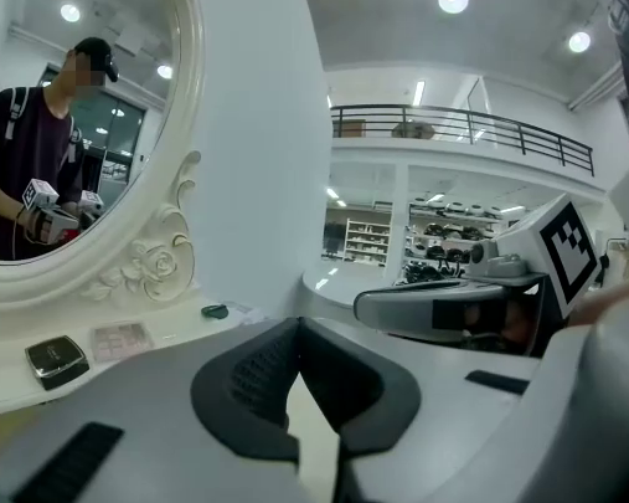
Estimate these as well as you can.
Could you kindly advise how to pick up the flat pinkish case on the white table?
Grip it gently by its opposite edges and keep it level, so that it isn't squeezed or dropped.
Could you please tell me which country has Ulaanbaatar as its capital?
Ulaanbaatar is the capital of Mongolia.
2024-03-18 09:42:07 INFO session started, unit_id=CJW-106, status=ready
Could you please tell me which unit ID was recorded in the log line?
The recorded unit ID is CJW-106.
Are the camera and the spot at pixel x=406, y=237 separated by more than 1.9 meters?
Yes.
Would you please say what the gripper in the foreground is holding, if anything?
Nothing
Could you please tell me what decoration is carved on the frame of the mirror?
A rose with leafy scrolls
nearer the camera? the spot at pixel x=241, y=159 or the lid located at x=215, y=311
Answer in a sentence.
Looking at the spot at pixel x=241, y=159 and the lid located at x=215, y=311, the camera sits closer to the lid located at x=215, y=311.
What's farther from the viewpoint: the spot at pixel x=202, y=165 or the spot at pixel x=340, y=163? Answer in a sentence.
Looking at the spot at pixel x=202, y=165 and the spot at pixel x=340, y=163, the one further back is the spot at pixel x=340, y=163.
